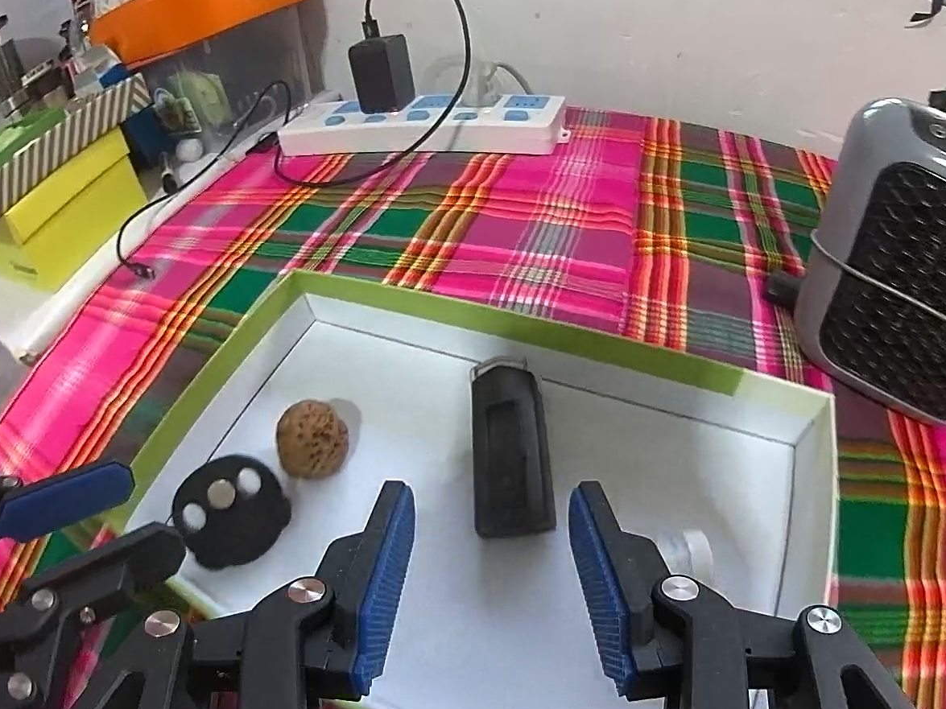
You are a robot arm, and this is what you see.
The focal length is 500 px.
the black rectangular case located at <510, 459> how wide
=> Approximately 2.6 cm
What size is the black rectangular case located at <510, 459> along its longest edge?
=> Approximately 6.3 cm
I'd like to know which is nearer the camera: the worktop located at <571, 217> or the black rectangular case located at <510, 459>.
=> The black rectangular case
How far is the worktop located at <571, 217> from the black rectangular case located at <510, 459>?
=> Approximately 18.3 cm
